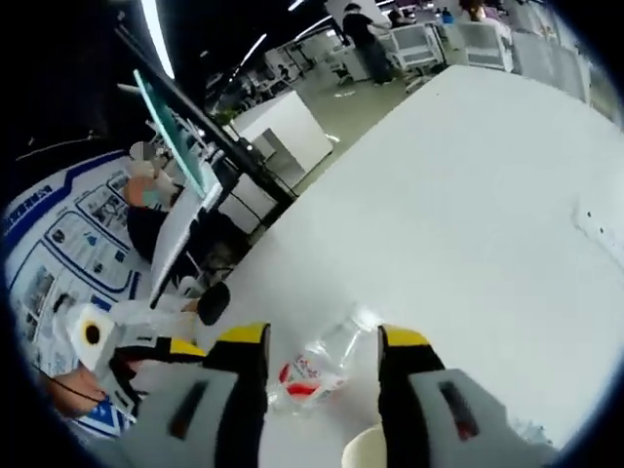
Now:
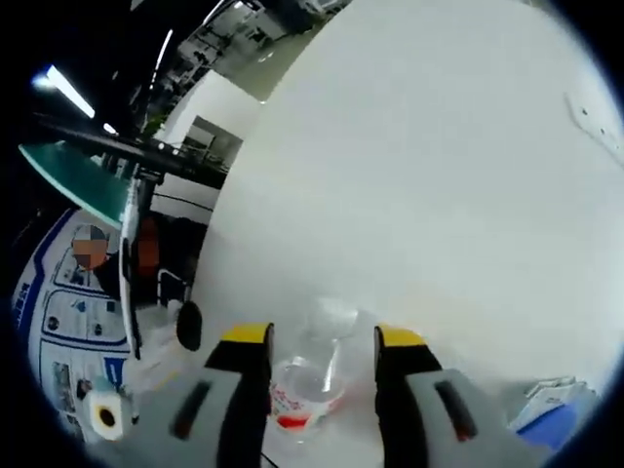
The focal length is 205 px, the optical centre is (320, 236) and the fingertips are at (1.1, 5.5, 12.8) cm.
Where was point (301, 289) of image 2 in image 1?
[329, 291]
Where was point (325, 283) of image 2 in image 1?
[353, 289]
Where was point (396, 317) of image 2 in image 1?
[402, 325]
